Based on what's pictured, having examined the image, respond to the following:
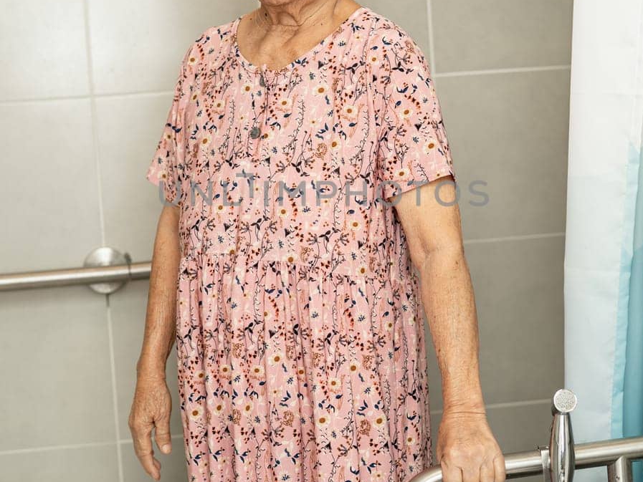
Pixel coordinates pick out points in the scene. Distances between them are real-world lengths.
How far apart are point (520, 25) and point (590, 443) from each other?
1.02 m

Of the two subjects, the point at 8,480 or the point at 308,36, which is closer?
the point at 308,36

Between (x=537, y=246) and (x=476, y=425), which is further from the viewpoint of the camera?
(x=537, y=246)

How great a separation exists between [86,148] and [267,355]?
727 mm

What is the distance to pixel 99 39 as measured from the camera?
1.97 m

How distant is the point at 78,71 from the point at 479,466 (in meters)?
1.15

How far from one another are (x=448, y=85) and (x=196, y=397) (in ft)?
2.80

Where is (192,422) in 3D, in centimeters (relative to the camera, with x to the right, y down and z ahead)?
(-19, 27, 155)

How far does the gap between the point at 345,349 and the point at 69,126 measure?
83cm

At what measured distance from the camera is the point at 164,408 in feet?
5.39

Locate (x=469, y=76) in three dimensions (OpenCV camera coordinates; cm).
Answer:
(30, -33, 204)

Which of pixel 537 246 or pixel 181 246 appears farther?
pixel 537 246

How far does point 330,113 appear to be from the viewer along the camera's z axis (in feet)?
4.76

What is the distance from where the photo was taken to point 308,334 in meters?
1.45

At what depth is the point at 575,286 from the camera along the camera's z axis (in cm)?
150

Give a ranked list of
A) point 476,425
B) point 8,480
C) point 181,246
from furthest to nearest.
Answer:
point 8,480 > point 181,246 > point 476,425

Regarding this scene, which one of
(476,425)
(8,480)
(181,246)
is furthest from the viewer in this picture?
(8,480)

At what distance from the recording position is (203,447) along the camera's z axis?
5.10 ft

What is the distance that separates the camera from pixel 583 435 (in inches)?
59.8

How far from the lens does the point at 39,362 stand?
79.2 inches

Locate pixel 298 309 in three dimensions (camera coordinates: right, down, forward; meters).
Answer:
(-0.03, 0.10, 1.46)

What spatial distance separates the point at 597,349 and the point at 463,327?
25cm

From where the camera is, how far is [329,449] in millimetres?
1449
